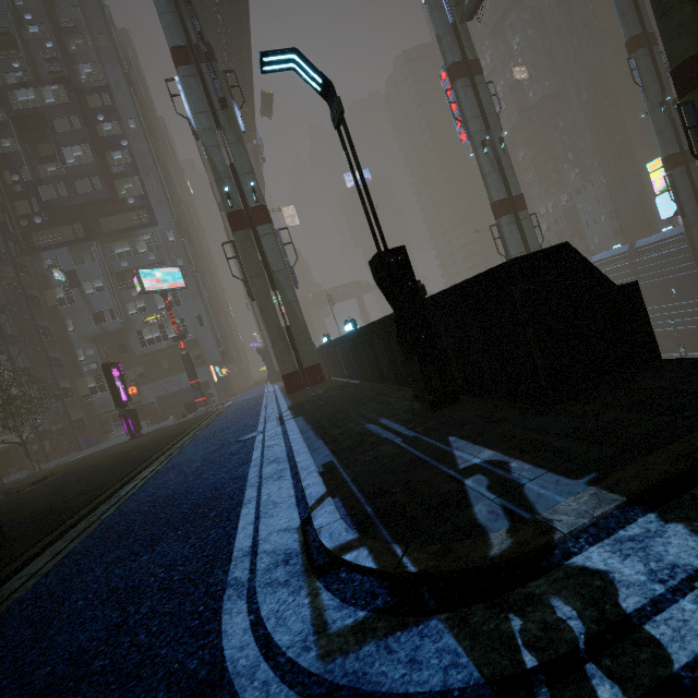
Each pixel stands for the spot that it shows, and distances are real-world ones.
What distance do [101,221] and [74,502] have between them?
36.3 m

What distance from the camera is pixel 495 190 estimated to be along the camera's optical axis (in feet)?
72.2

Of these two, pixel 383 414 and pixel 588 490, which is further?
pixel 383 414

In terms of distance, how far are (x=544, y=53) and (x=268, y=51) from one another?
76.4m

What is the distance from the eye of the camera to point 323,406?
430 inches

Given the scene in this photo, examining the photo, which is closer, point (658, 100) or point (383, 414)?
point (383, 414)

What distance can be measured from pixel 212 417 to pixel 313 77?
1873cm

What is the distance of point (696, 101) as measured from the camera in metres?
12.1

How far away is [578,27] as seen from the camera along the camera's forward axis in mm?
58219

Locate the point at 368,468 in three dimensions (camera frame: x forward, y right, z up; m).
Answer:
(4.59, 0.25, -1.57)

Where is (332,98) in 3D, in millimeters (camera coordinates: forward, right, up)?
(6344, -307, 4550)

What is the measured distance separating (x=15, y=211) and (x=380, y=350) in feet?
136

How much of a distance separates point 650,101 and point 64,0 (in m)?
54.0

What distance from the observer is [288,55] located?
6.14 metres

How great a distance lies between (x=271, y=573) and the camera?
299 cm

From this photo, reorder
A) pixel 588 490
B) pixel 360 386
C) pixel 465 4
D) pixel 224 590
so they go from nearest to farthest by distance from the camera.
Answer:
pixel 588 490, pixel 224 590, pixel 360 386, pixel 465 4

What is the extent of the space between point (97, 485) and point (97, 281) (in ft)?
104

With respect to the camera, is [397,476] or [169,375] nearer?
[397,476]

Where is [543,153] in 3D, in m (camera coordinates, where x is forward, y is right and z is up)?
(65.94, 36.78, 36.99)

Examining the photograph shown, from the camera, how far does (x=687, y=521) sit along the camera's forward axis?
6.82ft

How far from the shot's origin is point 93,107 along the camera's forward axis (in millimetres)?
34844

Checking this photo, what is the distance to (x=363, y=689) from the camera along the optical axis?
173 cm

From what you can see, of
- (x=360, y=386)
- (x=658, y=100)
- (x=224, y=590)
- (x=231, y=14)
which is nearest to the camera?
(x=224, y=590)
